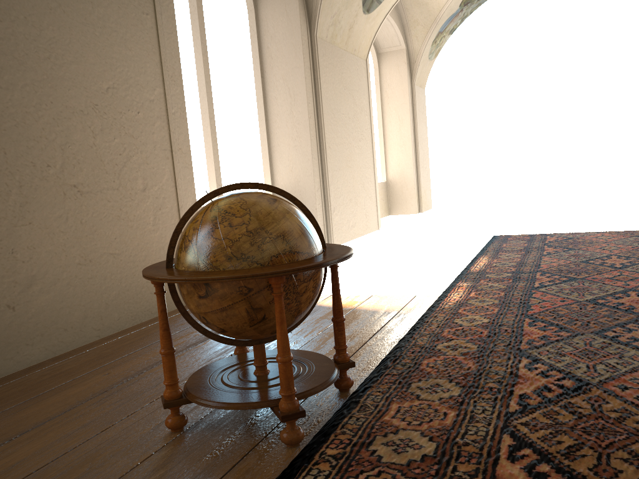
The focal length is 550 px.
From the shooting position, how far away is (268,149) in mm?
10992

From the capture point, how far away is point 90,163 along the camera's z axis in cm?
558

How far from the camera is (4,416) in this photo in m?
3.79

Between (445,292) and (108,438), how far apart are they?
4.03 metres

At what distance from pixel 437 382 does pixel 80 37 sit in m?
4.74

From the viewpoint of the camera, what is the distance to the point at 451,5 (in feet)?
54.2

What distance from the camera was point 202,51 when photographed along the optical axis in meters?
9.07

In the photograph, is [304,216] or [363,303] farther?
[363,303]

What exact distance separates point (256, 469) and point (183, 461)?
433mm

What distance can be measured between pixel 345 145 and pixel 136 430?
9527 millimetres

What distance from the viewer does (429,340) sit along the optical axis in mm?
4543

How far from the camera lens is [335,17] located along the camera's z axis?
37.1 feet

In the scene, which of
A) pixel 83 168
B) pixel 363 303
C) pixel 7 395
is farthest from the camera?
pixel 363 303

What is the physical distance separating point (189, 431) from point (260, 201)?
4.71 ft

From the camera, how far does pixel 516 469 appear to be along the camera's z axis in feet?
8.34

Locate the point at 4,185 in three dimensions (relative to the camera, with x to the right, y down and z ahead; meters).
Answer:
(-2.69, -0.55, 4.72)

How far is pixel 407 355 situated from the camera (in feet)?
13.9

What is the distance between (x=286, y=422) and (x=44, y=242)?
3298 millimetres

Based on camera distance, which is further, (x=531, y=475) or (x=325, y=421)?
(x=325, y=421)

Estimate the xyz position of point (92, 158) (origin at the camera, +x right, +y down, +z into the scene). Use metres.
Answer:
(-2.30, -0.94, 5.61)

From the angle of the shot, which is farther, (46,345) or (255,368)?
(46,345)

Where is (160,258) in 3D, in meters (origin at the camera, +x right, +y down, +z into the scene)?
(-1.87, 0.09, 6.50)

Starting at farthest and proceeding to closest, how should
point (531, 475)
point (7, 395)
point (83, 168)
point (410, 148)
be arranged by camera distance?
point (410, 148), point (83, 168), point (7, 395), point (531, 475)
